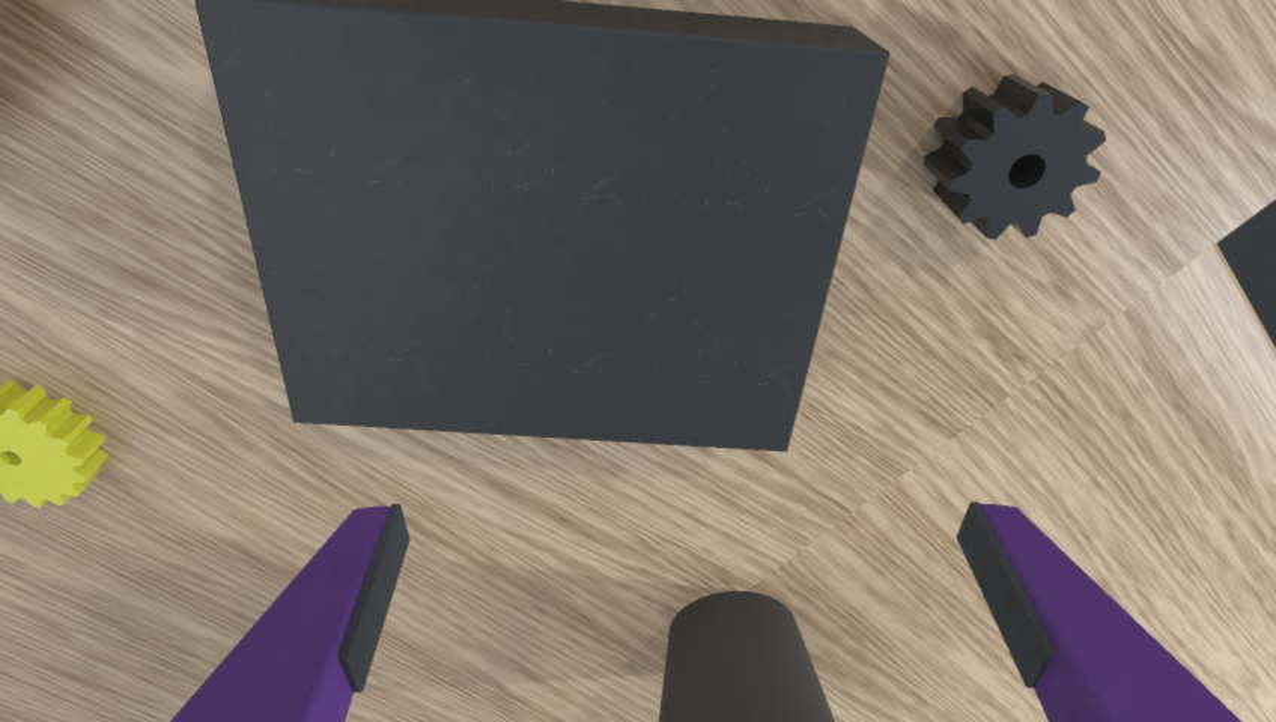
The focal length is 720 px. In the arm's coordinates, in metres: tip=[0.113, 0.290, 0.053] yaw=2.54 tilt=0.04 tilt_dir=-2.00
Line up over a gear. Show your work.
Gear: pixel (1001, 145)
Going straight down, the gripper lands at: (666, 278)
Gap right in the image ~ 0.094 m
Gap up in the image ~ 0.034 m
Image right, in the arm's axes = (cos(yaw), sin(yaw)) = (cos(2.54), sin(2.54)) = (-0.824, 0.566)
Image up, in the arm's axes = (-sin(yaw), cos(yaw)) = (-0.566, -0.824)
Move = gap right * image right + gap up * image up = 0.094 * (-0.824, 0.566) + 0.034 * (-0.566, -0.824) = (-0.097, 0.025) m
New position = tip + move = (0.113, 0.290) + (-0.097, 0.025) = (0.016, 0.315) m
Length of the move = sqrt((-0.097)**2 + 0.025**2) = 0.100 m
Lined up before the move (within 0.02 m)? 0.100 >= 0.02, so no
